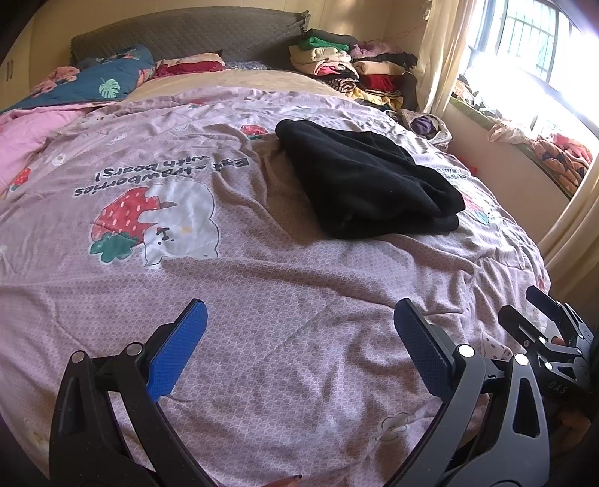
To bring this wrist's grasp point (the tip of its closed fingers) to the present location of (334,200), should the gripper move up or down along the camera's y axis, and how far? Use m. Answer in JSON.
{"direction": "up", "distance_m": 0.069}

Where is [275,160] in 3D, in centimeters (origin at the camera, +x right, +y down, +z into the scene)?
(-3.3, -11.0, 31.4)

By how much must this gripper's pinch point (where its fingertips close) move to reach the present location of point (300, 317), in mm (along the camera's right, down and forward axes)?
(2, 23, 30)

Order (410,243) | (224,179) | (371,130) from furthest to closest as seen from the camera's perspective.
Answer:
1. (371,130)
2. (224,179)
3. (410,243)

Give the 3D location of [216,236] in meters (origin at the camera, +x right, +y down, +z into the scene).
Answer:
(-0.077, -0.002, 0.207)

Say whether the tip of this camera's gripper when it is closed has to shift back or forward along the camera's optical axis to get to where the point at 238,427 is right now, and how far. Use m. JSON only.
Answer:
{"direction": "back", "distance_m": 0.030}

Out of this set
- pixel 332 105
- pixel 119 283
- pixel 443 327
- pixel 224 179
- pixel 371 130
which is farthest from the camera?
pixel 332 105

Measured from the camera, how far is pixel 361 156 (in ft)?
0.883

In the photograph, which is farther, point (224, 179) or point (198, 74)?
point (198, 74)

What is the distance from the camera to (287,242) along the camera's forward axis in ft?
0.689

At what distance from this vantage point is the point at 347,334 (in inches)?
6.25

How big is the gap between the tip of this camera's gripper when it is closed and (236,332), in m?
0.053

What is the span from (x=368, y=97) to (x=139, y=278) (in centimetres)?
182.7

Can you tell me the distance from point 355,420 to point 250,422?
6.8 cm

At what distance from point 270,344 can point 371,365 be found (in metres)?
0.075

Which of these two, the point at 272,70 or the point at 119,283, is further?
the point at 272,70

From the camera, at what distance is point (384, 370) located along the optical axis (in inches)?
5.59

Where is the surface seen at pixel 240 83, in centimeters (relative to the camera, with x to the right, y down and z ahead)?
(-26.7, -71.1, 86.5)

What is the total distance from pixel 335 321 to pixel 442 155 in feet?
2.109

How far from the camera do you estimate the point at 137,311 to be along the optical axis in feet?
0.428

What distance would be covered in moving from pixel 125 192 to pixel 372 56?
1.942 meters

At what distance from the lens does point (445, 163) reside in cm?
50.3

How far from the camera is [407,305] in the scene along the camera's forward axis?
0.094 meters

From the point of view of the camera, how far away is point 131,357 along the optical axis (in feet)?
0.182

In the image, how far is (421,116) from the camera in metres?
1.348

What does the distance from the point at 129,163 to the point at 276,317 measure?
1.020 feet

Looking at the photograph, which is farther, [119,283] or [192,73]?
[192,73]
